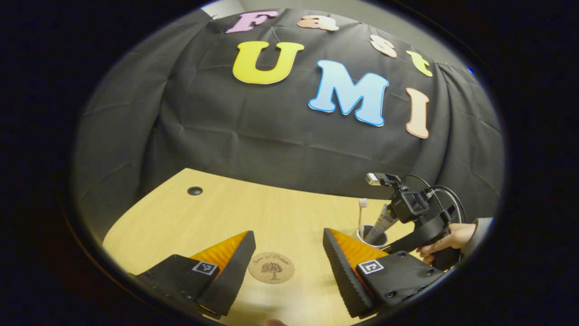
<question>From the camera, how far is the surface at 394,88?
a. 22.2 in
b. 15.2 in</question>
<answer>a</answer>
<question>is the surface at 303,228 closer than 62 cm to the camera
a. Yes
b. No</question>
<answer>a</answer>
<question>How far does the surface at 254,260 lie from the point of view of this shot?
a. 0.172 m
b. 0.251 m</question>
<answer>b</answer>
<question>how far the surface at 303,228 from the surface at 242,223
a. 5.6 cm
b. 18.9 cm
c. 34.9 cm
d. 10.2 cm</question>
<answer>b</answer>
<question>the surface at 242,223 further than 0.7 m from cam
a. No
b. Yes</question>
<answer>a</answer>
